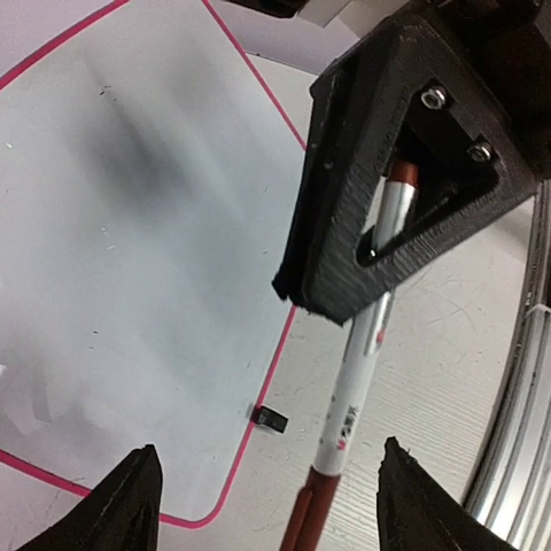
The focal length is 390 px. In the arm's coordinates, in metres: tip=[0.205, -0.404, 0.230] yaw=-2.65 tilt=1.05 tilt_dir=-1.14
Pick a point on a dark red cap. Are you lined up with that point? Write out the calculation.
Dark red cap: pixel (305, 518)
Spot straight below the gripper: (246, 492)
Offset right in the picture ≈ 0.013 m
Offset up in the picture ≈ -0.015 m
Picture right, in the arm's axes = (cos(yaw), sin(yaw)) = (cos(-2.65), sin(-2.65)) = (-0.882, -0.472)
Picture up, in the arm's axes = (-sin(yaw), cos(yaw)) = (0.472, -0.882)
Move = offset right * picture right + offset up * picture up = 0.013 * (-0.882, -0.472) + (-0.015) * (0.472, -0.882) = (-0.019, 0.007) m
Target = tip + move = (0.205, -0.404) + (-0.019, 0.007) = (0.186, -0.397) m
Distance to move = sqrt((-0.019)^2 + 0.007^2) = 0.02025 m
Lined up (within 0.02 m)? 0.02025 >= 0.02, so no
